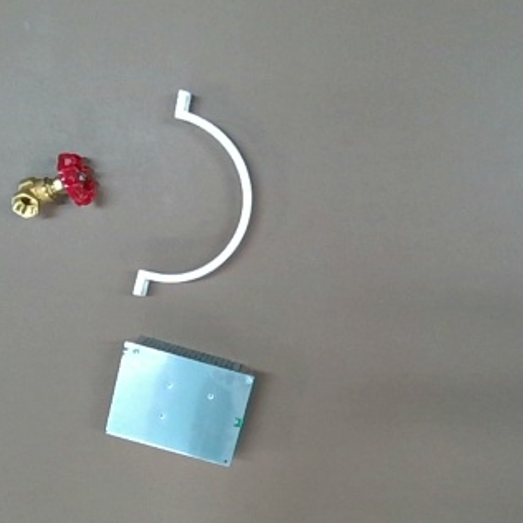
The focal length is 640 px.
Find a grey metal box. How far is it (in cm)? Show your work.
Location: (182, 398)
Opposite edges: (116, 382), (244, 417)
Apparent size = √((244 - 116)² + (417 - 382)²) = 133 px
Physical size ≈ 13.1 cm
Depth = focal length · physical size / apparent size = 640 · 13.1 / 133 = 63.0 cm
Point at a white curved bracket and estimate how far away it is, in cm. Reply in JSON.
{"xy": [182, 110], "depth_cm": 59.5}
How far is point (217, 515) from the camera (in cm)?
69.3
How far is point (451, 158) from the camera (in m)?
0.608
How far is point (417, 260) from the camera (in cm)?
62.8
